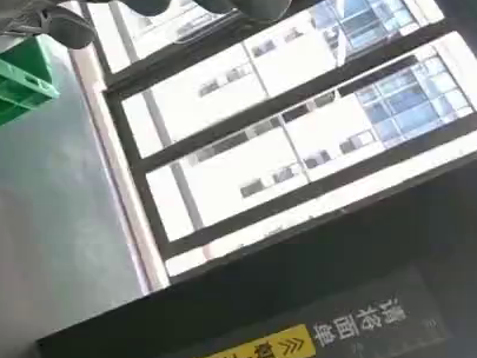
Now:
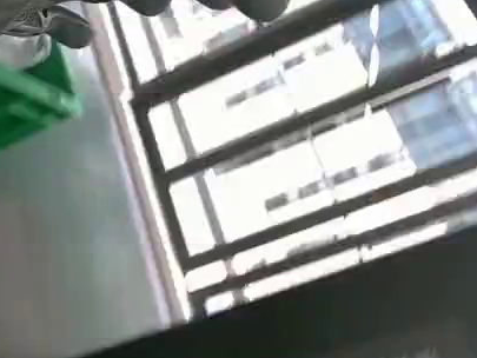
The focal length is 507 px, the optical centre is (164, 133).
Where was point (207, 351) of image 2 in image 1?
[191, 312]
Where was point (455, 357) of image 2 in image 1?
[418, 299]
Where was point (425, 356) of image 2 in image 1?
[392, 300]
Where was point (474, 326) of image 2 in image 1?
[434, 270]
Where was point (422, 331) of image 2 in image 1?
[388, 278]
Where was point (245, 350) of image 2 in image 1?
[226, 308]
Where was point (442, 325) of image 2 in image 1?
[406, 271]
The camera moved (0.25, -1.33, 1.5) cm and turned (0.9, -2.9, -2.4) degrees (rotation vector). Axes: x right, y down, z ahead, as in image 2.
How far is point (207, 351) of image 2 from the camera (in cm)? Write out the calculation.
In image 1: (191, 312)
Lens distortion: small
With the camera's turn undone = (191, 312) rotated by (-0.9, 2.9, 2.4) degrees = (209, 323)
Shift in y = 323 - 351 = -28 px
Pixels from centre = 323 - 133 = 190 px
Depth = (focal length * move down - pixels from centre * move ahead) / shift = (507 * (-1.33) - 190 * 1.5) / (-28) = (-674.31 - 285) / (-28) = -959.31 / (-28) = 34.3 cm
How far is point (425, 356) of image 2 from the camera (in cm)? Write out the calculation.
In image 1: (392, 300)
Lens distortion: small
With the camera's turn undone = (392, 300) rotated by (-0.9, 2.9, 2.4) degrees = (417, 323)
Shift in y = 323 - 356 = -33 px
Pixels from centre = 323 - 133 = 190 px
Depth = (focal length * move down - pixels from centre * move ahead) / shift = (507 * (-1.33) - 190 * 1.5) / (-33) = (-674.31 - 285) / (-33) = -959.31 / (-33) = 29.1 cm
